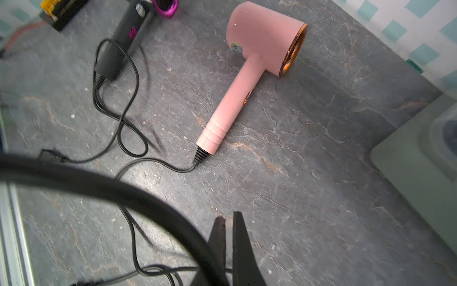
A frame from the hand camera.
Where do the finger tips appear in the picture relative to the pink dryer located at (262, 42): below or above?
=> Below.
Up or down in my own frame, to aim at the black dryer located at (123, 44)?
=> Up.
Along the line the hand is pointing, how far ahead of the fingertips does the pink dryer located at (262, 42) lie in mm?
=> 212 mm.
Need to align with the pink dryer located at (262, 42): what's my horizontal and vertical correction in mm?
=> Right by 54 mm, up by 101 mm.
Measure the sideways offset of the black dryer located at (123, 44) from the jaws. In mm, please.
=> Left by 207 mm.
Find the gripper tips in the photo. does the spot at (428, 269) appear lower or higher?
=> Lower.
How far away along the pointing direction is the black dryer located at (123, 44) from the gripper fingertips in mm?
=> 301 mm.
